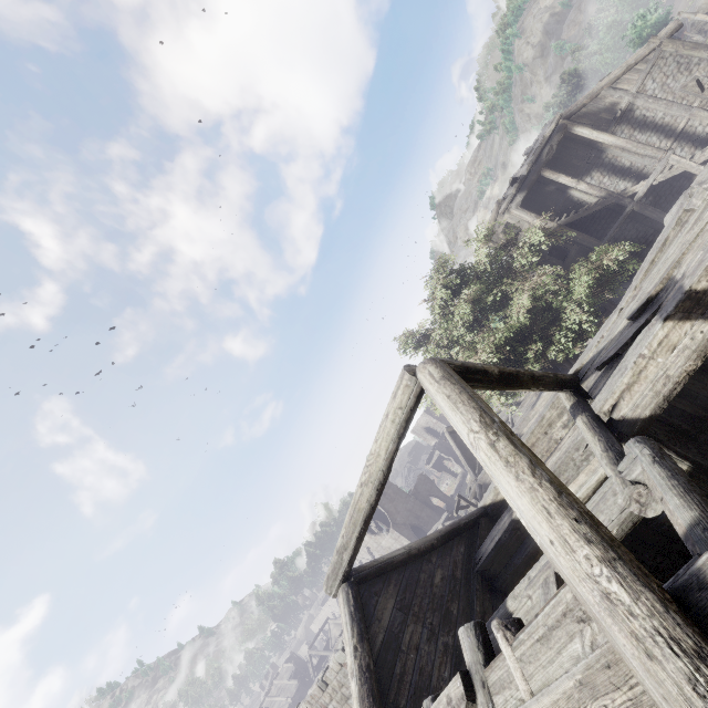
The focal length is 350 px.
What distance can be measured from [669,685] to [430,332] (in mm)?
17208

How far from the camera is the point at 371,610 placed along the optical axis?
6559mm

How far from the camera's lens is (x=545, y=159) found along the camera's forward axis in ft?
62.1

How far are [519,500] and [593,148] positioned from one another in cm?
2430

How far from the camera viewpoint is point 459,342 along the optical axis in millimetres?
17609

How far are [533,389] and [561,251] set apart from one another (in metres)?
25.6

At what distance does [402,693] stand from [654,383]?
253 inches

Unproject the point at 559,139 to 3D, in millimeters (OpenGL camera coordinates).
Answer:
(10751, 11215, -18547)

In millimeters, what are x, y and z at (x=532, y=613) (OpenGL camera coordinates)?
(2691, -3907, -5332)

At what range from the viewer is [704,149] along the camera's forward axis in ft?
54.7

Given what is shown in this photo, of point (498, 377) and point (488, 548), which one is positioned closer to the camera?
point (498, 377)

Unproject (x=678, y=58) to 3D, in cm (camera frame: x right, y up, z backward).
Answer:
(1619, 1476, -1766)

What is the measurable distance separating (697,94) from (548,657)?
22573 millimetres

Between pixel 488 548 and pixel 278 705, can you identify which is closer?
pixel 488 548

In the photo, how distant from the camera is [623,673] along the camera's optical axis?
7.59 ft

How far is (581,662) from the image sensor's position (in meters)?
2.56

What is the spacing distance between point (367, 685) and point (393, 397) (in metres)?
4.30

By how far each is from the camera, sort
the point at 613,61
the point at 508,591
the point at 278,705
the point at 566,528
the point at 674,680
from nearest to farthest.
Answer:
the point at 674,680 < the point at 566,528 < the point at 508,591 < the point at 278,705 < the point at 613,61

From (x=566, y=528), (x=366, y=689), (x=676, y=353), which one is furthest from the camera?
(x=676, y=353)

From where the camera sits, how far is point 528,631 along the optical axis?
304 centimetres

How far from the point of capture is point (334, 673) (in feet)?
44.6

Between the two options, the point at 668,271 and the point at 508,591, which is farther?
the point at 508,591

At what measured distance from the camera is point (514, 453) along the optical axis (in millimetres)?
3244
